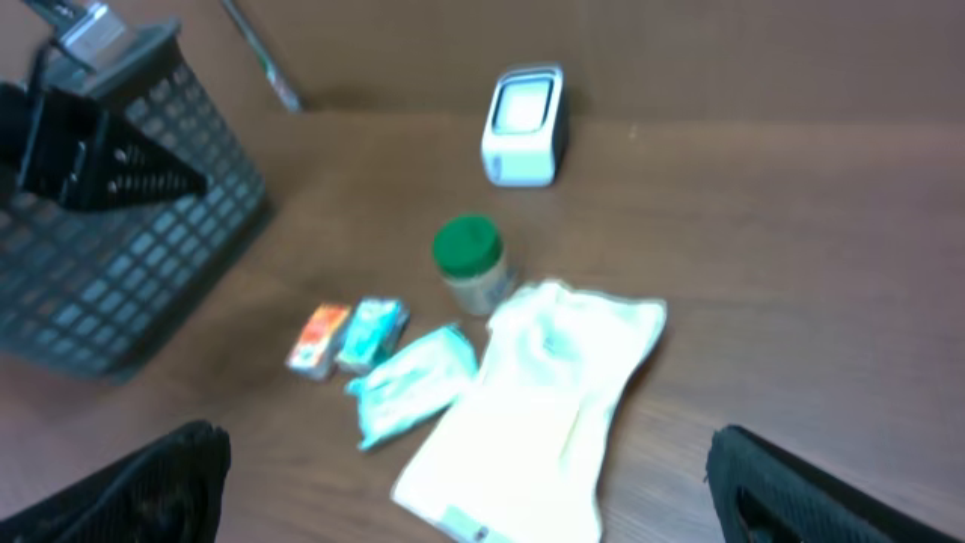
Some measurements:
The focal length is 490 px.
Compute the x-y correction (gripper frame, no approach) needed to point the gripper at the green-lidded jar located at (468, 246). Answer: 1.2 centimetres to the left, 9.8 centimetres down
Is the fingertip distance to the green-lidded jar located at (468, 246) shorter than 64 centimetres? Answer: Yes
